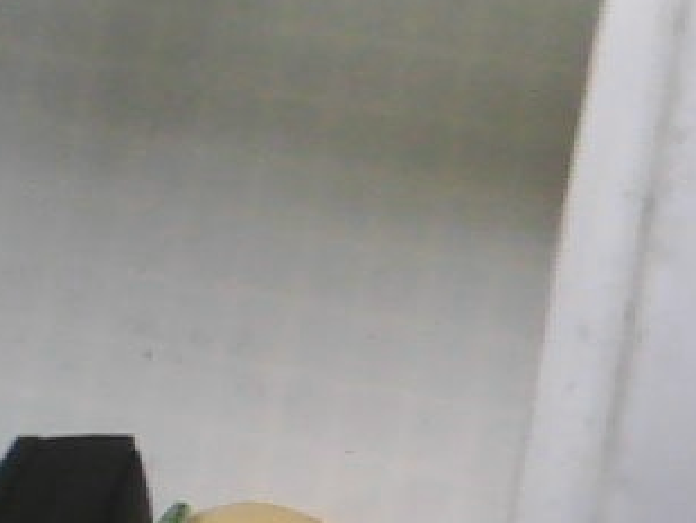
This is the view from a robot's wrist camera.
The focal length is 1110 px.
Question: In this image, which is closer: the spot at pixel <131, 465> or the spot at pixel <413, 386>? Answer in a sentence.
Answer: In the depth comparison of the spot at pixel <131, 465> and the spot at pixel <413, 386>, the closer one is the spot at pixel <131, 465>.

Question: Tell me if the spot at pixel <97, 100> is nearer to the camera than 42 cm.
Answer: Yes.

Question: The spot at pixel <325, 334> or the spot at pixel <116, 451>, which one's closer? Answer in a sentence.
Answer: Of the spot at pixel <116, 451> and the spot at pixel <325, 334>, the one in front from the camera's view is the spot at pixel <116, 451>.

